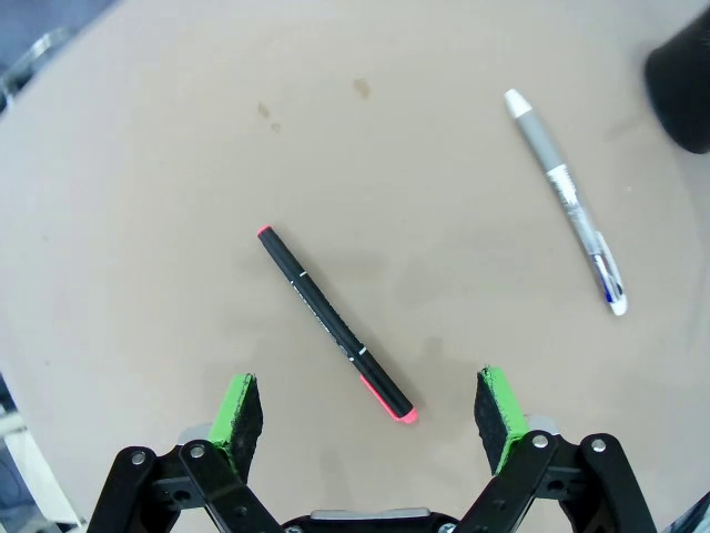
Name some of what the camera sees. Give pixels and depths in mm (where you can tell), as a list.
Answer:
- pen holder (686,79)
- dark pen (331,320): 208 mm
- silver-white pen (566,200): 198 mm

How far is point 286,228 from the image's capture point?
0.218 meters

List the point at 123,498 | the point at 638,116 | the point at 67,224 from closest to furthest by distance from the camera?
the point at 123,498
the point at 638,116
the point at 67,224

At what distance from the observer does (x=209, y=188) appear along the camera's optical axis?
0.726 ft

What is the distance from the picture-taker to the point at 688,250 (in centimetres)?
19.7

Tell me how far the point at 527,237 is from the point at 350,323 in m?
0.109

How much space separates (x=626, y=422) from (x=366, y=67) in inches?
10.75

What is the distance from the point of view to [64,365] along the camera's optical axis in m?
0.236

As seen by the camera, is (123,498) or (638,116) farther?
(638,116)

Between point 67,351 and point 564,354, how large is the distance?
331 millimetres

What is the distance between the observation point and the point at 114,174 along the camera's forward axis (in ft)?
0.744

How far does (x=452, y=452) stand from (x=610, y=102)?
0.235 m

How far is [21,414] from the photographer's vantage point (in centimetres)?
24.6

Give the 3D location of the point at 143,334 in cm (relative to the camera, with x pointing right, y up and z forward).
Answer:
(-13.3, -4.0, 22.8)

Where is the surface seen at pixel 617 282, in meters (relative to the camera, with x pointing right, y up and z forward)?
(0.151, -0.006, 0.197)

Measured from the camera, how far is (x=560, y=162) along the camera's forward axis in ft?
0.642

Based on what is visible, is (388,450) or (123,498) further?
(388,450)

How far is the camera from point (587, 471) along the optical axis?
0.083 metres
